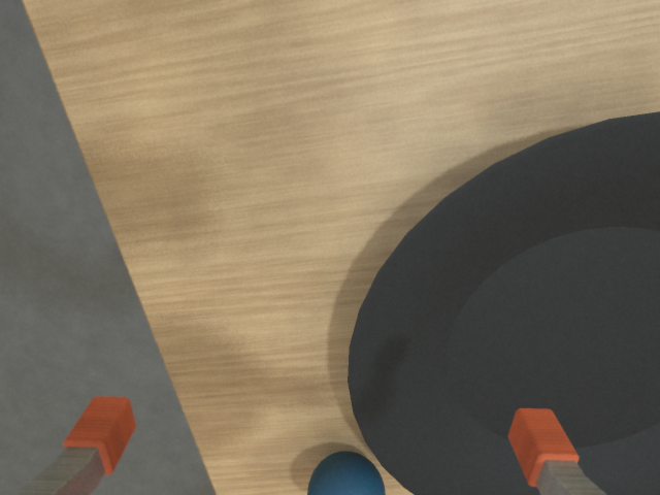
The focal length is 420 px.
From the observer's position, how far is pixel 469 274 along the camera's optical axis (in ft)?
0.567

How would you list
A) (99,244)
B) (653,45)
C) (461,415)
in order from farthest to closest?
(99,244) → (461,415) → (653,45)

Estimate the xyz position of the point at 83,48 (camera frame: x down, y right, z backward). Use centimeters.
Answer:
(-7.2, -9.0, -15.2)

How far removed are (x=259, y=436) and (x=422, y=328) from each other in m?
0.114

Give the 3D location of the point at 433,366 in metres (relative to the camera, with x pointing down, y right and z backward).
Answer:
(0.055, 0.048, -0.194)

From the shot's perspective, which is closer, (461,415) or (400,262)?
(400,262)

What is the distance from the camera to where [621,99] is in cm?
14.9

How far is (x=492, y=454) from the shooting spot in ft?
0.701

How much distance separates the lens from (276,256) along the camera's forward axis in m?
0.182

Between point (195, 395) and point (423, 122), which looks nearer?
point (423, 122)

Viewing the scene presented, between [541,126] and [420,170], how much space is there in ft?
0.152

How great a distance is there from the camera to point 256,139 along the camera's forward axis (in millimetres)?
162

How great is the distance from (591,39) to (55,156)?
1047mm

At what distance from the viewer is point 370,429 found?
0.638ft

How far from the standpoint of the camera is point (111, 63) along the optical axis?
0.503 feet

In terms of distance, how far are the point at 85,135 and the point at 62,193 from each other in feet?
3.096

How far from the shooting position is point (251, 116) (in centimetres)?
15.8
